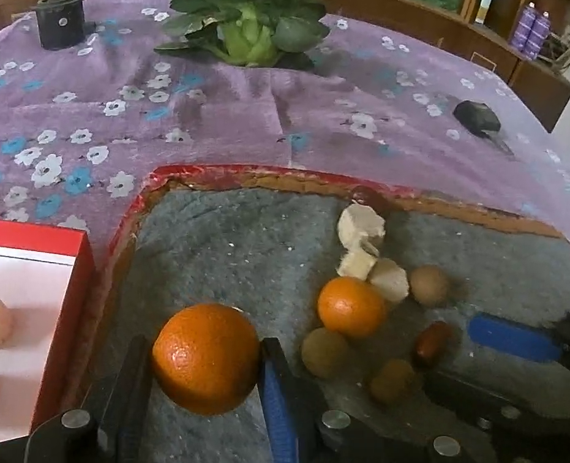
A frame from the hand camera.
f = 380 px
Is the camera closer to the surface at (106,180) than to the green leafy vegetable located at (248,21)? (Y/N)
Y
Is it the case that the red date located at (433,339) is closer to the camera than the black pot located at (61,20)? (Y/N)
Y
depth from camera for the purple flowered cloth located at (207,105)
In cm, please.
The depth is 30.5 cm.
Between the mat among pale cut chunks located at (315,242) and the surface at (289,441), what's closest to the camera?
The surface at (289,441), I think.
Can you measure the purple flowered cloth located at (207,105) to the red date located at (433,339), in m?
Best guess: 0.248 m.
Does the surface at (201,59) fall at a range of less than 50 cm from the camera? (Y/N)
Y
